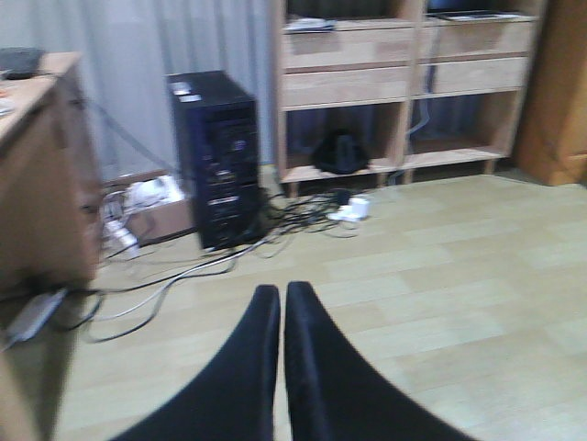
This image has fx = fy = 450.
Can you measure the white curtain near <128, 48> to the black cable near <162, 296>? 110.1 centimetres.
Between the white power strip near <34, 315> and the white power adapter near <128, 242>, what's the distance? 44.3 centimetres.
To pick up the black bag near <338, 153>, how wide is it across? 20.4 centimetres.
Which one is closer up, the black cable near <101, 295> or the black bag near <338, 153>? The black cable.
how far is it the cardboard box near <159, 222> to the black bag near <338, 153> 87.6 centimetres.
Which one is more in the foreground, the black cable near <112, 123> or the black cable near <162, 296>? The black cable near <162, 296>.
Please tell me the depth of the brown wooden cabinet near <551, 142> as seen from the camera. 218.6 centimetres.
